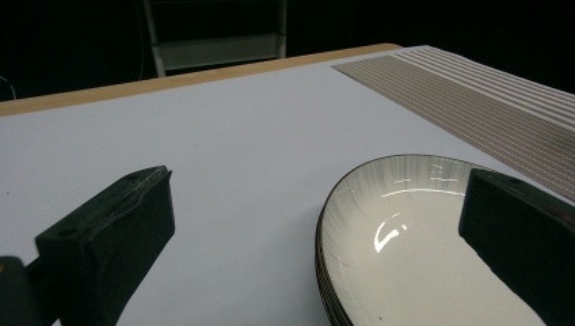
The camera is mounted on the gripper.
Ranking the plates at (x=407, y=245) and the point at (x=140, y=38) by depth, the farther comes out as the point at (x=140, y=38).
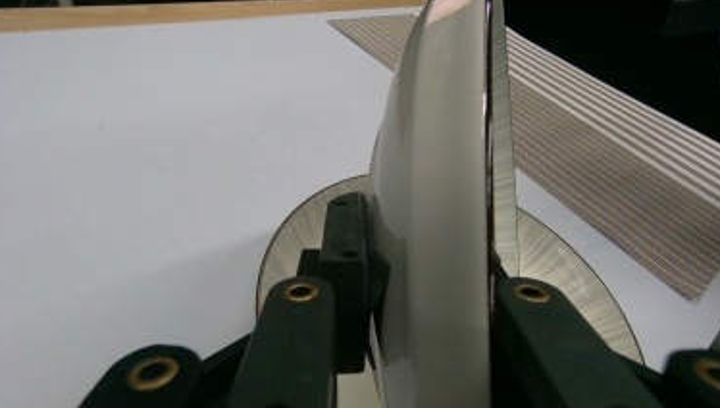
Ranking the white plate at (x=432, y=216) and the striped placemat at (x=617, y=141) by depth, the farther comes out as the striped placemat.
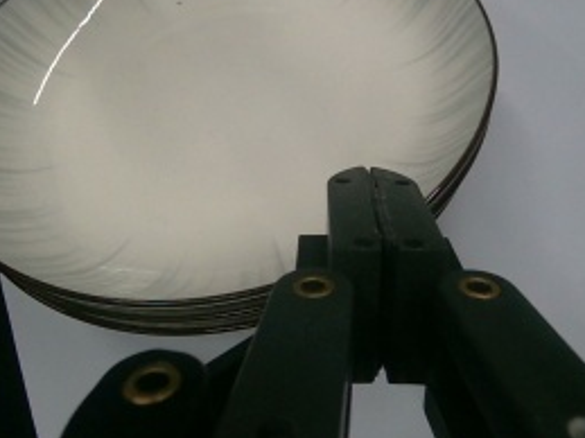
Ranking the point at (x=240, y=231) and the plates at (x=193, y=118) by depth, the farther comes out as the plates at (x=193, y=118).
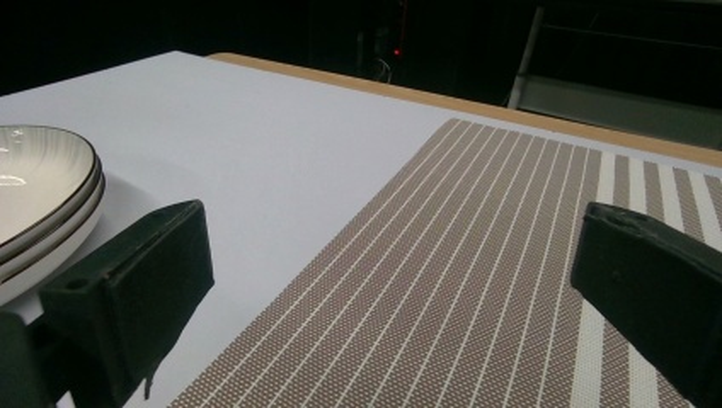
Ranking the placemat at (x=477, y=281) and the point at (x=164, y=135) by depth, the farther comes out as the point at (x=164, y=135).
